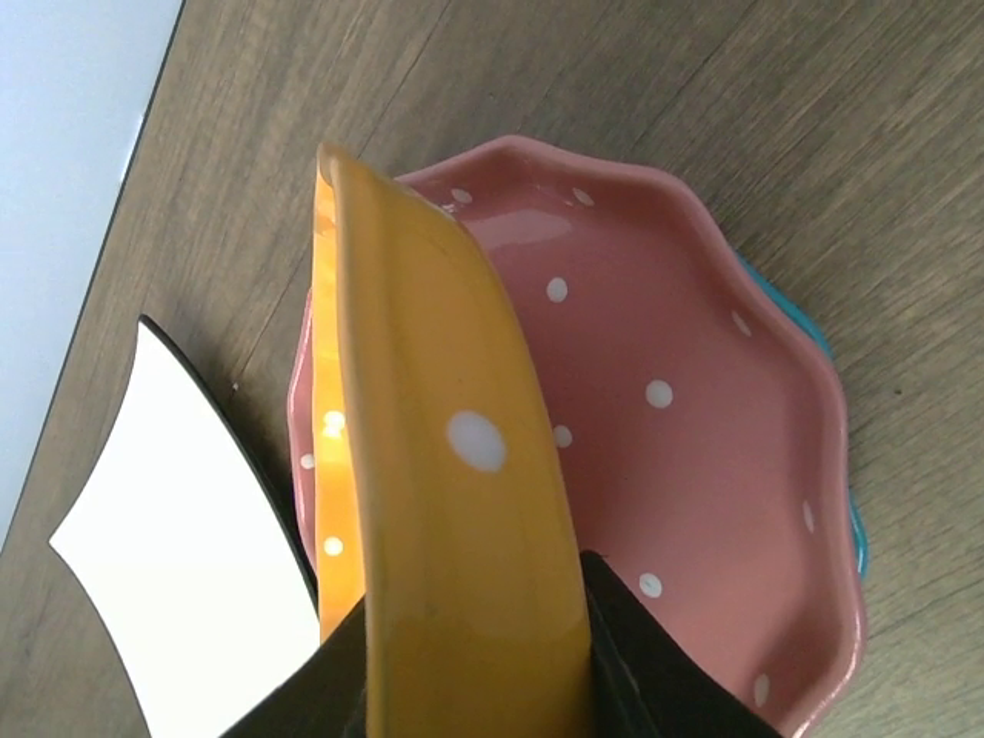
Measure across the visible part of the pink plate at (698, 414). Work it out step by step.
Physical span ≈ 13.4 cm
Opposite edges: (557, 150), (828, 705)
Span in the image = √((828 − 557)² + (705 − 150)²) = 618 px
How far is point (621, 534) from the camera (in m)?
0.154
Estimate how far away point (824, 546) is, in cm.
12.9
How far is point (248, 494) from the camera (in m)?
0.286
